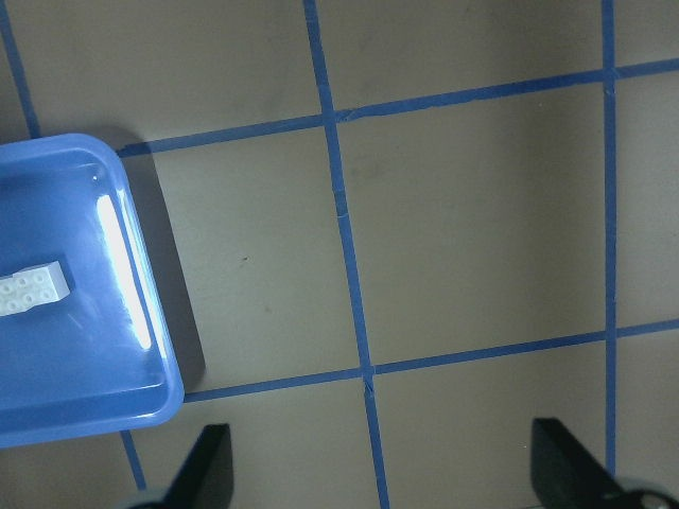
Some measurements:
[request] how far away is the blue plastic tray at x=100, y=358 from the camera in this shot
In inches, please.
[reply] 18.5
